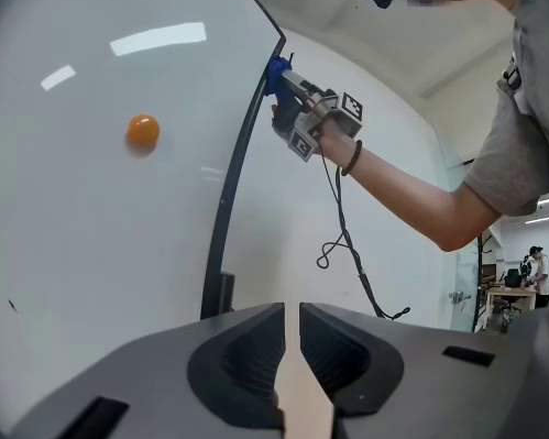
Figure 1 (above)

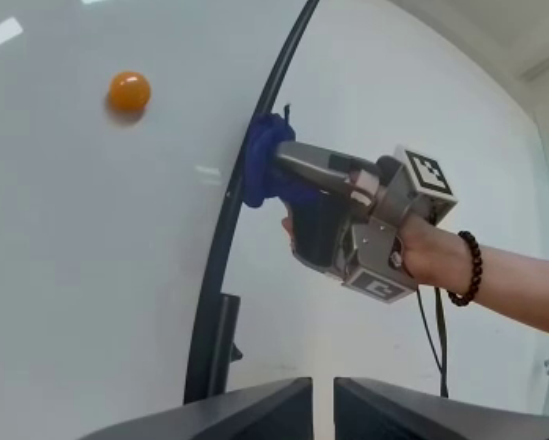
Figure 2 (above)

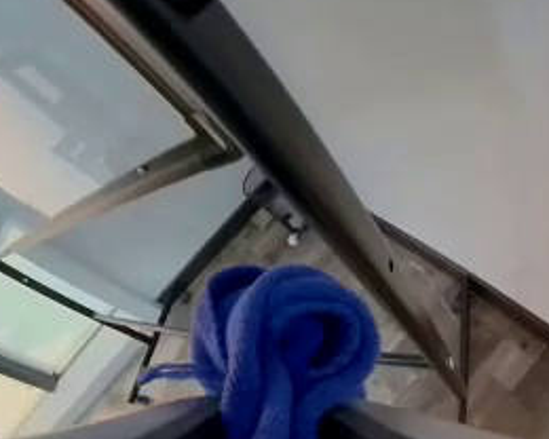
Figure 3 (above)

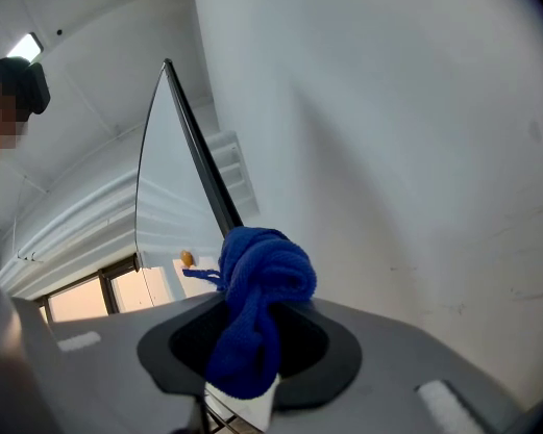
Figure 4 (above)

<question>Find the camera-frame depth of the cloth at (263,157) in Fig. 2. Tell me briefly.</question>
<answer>23.9 cm from the camera.</answer>
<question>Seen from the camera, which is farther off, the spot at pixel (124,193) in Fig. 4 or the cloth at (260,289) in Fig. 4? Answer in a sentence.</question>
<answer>That would be the spot at pixel (124,193) in Fig. 4.</answer>
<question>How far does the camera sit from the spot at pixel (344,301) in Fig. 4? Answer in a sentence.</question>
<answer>The camera is 52.5 cm from the spot at pixel (344,301) in Fig. 4.</answer>
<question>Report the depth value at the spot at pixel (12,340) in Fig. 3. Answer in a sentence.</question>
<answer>I'd say 152.3 cm.</answer>
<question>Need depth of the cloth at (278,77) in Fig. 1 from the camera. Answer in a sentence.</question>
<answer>That's 28.3 cm.</answer>
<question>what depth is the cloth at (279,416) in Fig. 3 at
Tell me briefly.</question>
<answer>8.2 cm or so.</answer>
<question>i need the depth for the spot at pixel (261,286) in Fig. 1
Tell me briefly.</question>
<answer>Around 47.8 cm.</answer>
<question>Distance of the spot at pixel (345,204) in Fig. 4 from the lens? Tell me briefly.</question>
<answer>About 37.0 cm from the camera.</answer>
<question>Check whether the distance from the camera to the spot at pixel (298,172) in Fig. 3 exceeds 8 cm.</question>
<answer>Yep.</answer>
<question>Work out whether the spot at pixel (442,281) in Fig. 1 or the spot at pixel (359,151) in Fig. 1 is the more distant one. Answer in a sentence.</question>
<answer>It's the spot at pixel (442,281) in Fig. 1.</answer>
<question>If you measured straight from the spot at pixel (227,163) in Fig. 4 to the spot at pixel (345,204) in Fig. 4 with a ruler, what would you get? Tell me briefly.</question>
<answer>Looks like 105.8 cm.</answer>
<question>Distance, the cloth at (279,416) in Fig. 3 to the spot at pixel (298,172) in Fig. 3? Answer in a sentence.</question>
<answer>My estimate is 10.4 cm.</answer>
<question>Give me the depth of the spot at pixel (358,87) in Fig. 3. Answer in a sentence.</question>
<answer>The depth is 50.2 cm.</answer>
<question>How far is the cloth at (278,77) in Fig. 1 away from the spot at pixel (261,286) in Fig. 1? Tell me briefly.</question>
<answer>roughly 53.1 cm</answer>
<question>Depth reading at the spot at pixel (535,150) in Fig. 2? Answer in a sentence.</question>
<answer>It's about 92.2 cm away.</answer>
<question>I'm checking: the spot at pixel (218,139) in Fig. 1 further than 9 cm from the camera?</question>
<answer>Yep.</answer>
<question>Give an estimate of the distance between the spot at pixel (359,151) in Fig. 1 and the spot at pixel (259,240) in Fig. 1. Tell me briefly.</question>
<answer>Roughly 36.0 cm in a straight line.</answer>
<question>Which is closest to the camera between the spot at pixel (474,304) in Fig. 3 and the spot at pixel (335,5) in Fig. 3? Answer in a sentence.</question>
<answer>The spot at pixel (335,5) in Fig. 3 is closer.</answer>
